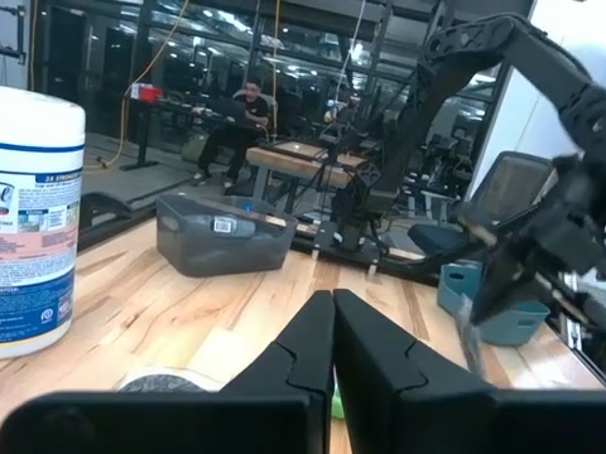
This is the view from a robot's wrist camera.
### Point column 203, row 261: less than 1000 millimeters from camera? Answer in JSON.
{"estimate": true}

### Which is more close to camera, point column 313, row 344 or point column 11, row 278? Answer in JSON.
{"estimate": "point column 313, row 344"}

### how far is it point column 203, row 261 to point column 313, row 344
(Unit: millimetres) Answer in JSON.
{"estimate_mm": 523}

